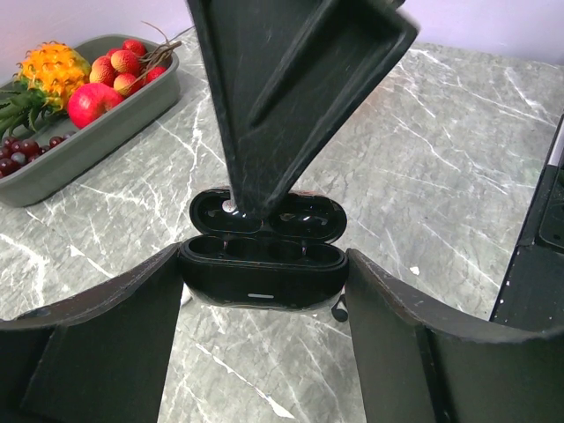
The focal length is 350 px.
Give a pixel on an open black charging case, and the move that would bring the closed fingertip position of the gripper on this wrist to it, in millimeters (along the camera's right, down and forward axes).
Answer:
(261,264), offset (-1, 1, -21)

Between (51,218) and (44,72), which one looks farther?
(44,72)

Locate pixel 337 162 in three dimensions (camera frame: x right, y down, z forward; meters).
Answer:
(0.072, -0.065, 0.442)

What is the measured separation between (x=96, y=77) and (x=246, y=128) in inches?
21.12

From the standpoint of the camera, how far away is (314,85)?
0.108 meters

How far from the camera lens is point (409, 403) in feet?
0.260

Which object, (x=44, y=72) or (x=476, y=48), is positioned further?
(x=476, y=48)

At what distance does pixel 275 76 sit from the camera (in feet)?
0.348

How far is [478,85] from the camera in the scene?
1.650ft

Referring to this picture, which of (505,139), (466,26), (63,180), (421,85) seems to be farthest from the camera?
(466,26)

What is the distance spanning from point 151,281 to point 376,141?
1.332ft

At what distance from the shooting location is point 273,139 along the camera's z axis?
0.377 ft

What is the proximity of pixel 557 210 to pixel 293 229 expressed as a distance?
34.9cm

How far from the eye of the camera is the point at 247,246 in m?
0.135

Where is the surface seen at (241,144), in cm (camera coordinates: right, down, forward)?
(-1.3, -2.3, 11.6)

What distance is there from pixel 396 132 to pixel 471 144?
9.3cm

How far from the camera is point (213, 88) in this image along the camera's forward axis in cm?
10.6

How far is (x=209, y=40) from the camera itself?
98mm
